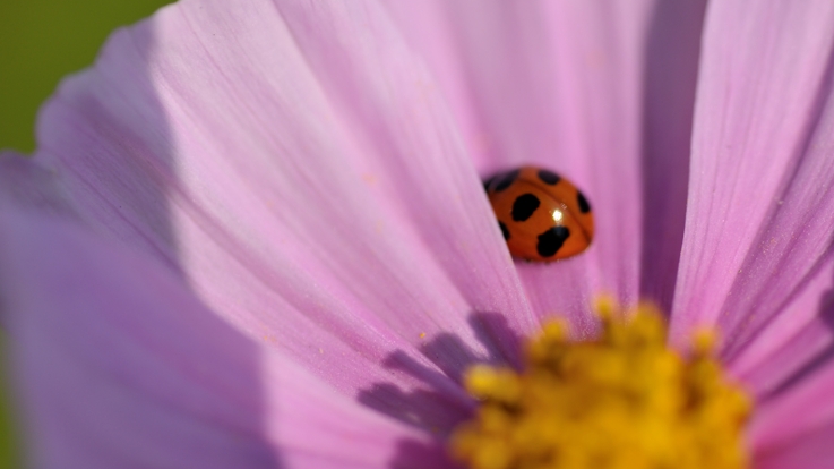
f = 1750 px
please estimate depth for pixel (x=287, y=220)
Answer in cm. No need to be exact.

8 cm

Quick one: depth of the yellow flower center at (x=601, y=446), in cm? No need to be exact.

7 cm

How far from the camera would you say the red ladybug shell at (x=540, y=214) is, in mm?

80 mm

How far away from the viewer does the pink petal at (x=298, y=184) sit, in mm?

78 mm

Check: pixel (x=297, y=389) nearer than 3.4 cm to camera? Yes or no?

No

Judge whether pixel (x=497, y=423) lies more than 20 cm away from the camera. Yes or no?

No

